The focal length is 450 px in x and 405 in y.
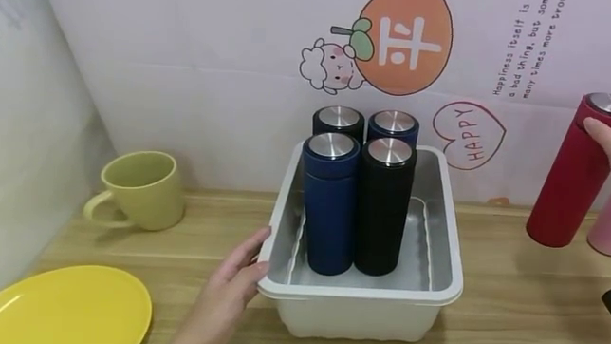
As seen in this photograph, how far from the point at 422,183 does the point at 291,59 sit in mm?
286

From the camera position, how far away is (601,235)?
2.070 feet

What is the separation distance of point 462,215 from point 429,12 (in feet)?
1.14

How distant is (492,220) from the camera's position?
26.91 inches

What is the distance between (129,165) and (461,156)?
470 millimetres

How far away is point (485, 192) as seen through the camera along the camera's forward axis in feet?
2.44

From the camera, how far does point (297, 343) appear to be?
552mm

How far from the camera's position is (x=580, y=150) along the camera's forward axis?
1.510ft

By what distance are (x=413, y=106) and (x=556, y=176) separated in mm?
230

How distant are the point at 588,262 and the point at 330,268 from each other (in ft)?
1.30

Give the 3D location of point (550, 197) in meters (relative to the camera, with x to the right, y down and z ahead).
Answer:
(0.303, 0.035, 0.517)

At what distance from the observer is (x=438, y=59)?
1.888 ft

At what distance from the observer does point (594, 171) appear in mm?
465

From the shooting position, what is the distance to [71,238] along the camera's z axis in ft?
2.35

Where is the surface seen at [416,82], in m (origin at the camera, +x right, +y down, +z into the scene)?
(0.151, -0.137, 0.606)

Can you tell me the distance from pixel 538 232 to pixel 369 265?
0.773 ft

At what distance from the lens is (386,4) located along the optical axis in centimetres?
54.1

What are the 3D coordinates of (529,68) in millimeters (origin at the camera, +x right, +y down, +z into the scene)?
(295, -154, 558)
